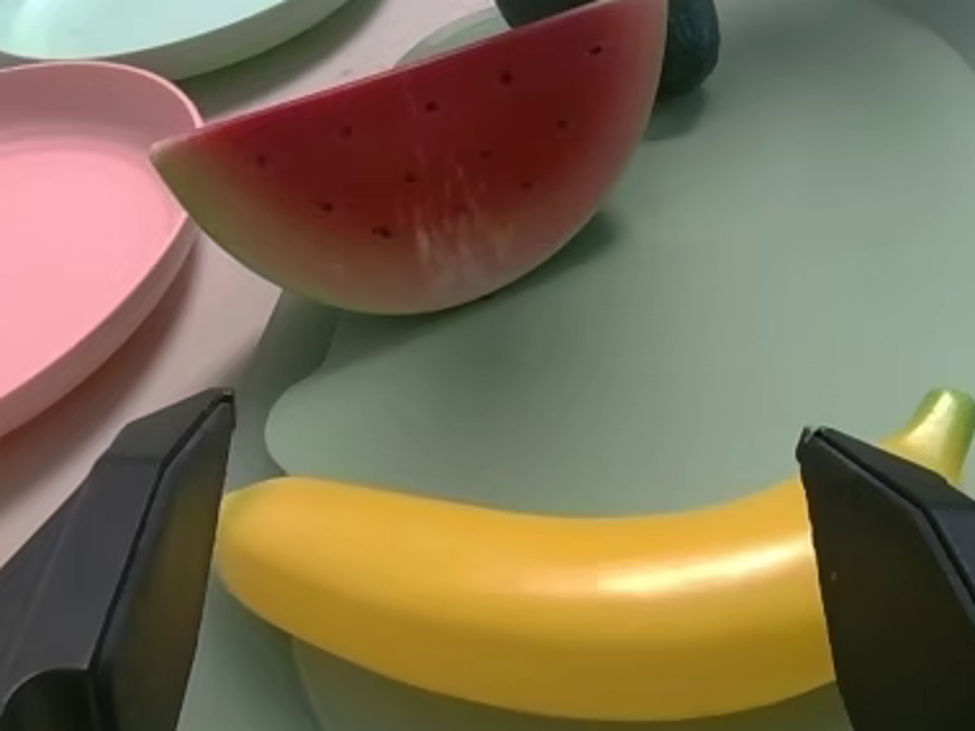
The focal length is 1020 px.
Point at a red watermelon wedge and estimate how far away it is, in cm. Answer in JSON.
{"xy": [396, 193], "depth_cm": 24.1}
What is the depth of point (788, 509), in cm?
18.6
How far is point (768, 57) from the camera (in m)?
0.321
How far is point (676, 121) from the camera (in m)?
0.311
